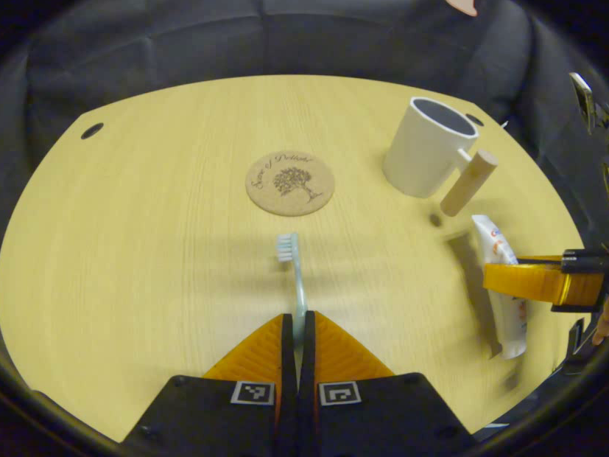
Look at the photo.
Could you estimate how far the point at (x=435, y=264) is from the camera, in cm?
Maybe 20.2 cm.
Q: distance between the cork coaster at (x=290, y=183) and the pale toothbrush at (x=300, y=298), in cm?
~13.1 cm
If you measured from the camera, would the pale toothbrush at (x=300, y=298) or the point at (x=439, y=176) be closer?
That's the pale toothbrush at (x=300, y=298).
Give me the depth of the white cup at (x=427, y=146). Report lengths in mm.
About 181 mm from the camera.
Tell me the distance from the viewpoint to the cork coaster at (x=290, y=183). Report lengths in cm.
The camera is 23.3 cm from the cork coaster at (x=290, y=183).
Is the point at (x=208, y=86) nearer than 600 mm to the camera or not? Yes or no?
yes
